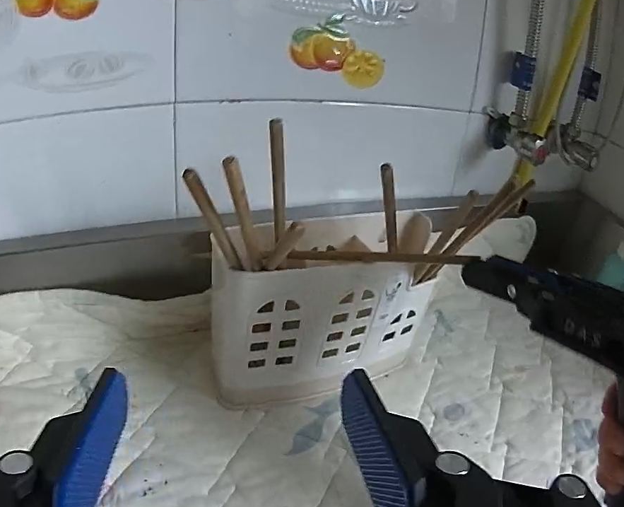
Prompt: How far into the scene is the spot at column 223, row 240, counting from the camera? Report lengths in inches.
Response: 10.0 inches or so.

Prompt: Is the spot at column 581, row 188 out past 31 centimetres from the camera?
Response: Yes.

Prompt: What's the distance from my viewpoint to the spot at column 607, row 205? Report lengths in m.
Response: Maybe 0.603 metres.

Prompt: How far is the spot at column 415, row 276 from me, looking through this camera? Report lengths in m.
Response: Around 0.349 metres.

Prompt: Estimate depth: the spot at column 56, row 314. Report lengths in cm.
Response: Estimated at 33.9 centimetres.

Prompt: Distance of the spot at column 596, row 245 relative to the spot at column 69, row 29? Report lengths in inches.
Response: approx 30.1 inches

